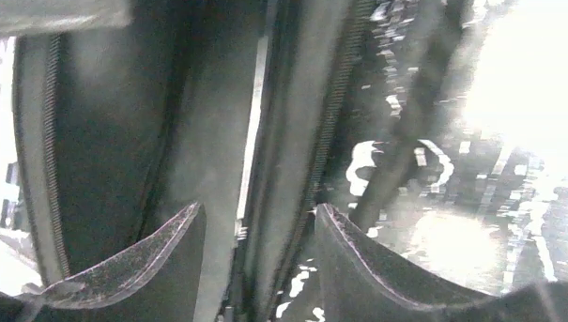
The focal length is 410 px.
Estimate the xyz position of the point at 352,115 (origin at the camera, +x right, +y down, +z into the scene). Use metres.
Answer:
(0.044, -0.029, 0.265)

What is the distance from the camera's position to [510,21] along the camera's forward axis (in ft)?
0.719

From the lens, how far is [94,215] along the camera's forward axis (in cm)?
22.1

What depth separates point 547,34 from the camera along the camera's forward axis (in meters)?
0.212

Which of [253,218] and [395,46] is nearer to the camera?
[395,46]

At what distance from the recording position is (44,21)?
130 mm

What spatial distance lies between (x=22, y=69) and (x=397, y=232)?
0.713ft

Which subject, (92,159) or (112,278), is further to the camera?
(92,159)

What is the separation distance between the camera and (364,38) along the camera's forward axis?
257 mm

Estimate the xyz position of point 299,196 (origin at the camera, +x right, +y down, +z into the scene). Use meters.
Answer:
(0.009, 0.023, 0.262)

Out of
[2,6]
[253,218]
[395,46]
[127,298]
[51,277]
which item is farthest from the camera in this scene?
[253,218]

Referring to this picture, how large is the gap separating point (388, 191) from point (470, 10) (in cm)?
11.3

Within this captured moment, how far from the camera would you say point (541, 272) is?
0.729 ft

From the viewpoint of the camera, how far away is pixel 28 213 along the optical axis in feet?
0.579

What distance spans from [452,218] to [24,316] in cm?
23.7

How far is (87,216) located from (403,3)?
21.8 centimetres

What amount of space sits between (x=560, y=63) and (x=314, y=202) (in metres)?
0.160

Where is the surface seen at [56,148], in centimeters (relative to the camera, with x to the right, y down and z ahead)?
(-9.7, -0.5, 16.8)

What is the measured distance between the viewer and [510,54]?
0.723ft

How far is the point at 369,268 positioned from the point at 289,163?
0.529ft

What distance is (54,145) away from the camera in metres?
0.165

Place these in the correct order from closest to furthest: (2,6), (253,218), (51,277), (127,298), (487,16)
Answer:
(127,298) < (2,6) < (51,277) < (487,16) < (253,218)

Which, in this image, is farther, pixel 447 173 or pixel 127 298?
pixel 447 173
